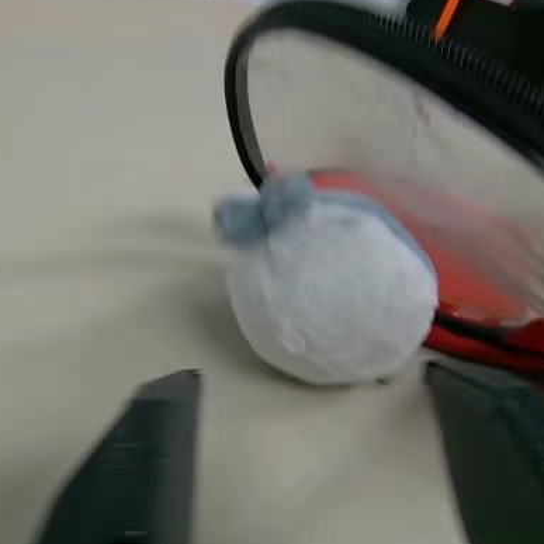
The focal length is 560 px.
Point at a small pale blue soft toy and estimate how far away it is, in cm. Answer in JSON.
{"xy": [333, 288], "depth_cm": 17.6}
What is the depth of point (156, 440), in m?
0.072
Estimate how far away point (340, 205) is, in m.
0.180
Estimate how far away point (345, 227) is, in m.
0.177
